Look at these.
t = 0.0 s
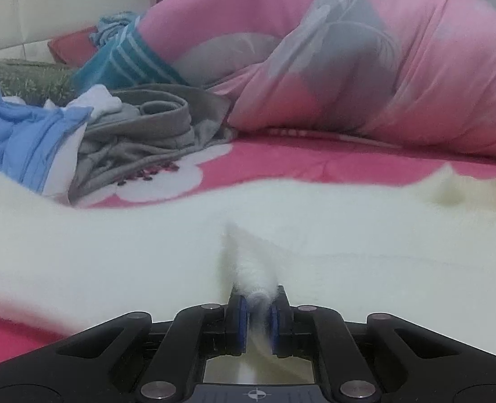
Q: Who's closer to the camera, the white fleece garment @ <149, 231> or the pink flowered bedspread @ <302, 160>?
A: the white fleece garment
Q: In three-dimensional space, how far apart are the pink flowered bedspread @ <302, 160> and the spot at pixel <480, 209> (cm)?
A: 21.0 centimetres
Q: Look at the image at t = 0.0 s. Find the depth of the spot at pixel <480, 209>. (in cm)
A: 25.3 centimetres
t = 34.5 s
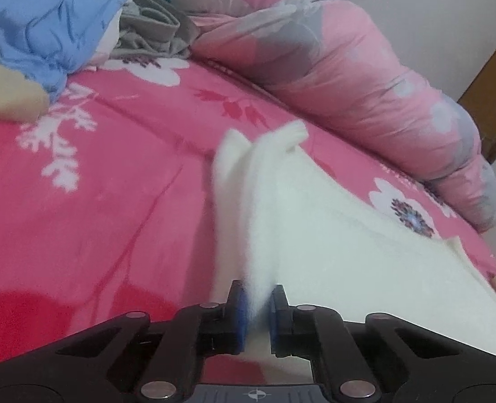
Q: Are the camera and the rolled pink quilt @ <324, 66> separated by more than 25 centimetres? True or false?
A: true
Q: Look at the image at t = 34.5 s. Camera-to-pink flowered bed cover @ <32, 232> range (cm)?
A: 15.4 centimetres
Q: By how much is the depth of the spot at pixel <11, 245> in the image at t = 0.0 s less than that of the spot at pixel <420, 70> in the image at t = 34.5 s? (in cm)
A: 213.8 centimetres
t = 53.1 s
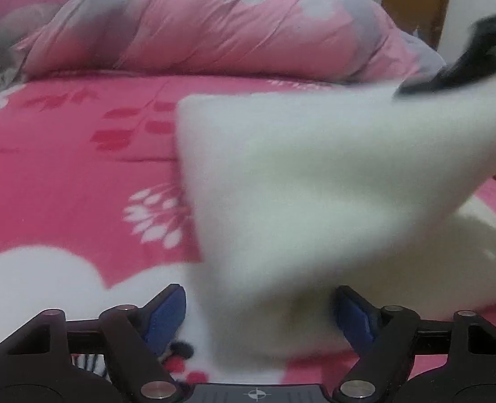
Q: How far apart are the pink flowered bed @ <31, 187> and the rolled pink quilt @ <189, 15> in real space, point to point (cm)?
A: 45.6 centimetres
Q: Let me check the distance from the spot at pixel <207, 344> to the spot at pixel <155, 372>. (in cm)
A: 7.7 centimetres
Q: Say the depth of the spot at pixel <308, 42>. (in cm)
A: 65.9 centimetres
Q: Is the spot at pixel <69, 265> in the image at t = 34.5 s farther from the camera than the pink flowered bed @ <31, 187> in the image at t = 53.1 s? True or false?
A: false
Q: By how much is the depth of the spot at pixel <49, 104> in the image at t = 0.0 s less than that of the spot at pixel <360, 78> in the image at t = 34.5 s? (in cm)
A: 22.2 centimetres
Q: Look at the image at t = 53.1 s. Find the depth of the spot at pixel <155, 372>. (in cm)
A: 6.6 centimetres
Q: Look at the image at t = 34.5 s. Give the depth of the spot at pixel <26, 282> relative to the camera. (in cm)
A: 13.2 centimetres
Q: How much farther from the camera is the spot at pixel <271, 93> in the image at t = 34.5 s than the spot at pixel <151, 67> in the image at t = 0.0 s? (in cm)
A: 20.9 centimetres
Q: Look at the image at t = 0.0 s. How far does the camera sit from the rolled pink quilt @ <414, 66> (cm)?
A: 35.2 centimetres
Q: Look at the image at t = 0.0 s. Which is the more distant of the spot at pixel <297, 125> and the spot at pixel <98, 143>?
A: the spot at pixel <297, 125>
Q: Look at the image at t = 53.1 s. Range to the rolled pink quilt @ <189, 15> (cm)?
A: 54.3 centimetres
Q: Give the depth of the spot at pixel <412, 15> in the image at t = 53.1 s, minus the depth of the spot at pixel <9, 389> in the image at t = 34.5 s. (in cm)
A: 177.9 centimetres
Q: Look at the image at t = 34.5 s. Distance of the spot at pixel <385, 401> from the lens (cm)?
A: 5.5 centimetres
